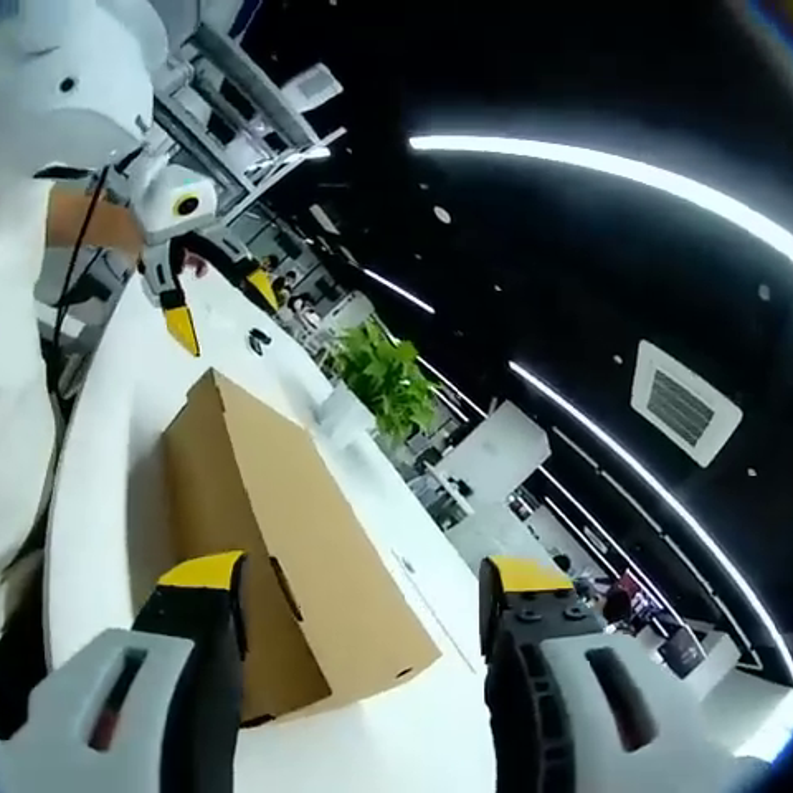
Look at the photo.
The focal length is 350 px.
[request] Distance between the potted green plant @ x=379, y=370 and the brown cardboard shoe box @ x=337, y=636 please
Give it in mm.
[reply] ~755 mm
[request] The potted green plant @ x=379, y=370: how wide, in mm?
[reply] ~201 mm
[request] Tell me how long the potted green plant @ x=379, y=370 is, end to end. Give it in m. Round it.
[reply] ~0.35 m
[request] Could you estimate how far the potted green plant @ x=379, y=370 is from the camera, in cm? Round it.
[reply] ~88 cm
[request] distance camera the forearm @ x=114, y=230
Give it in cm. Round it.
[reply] ~30 cm
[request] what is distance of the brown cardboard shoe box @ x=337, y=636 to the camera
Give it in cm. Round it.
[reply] ~15 cm
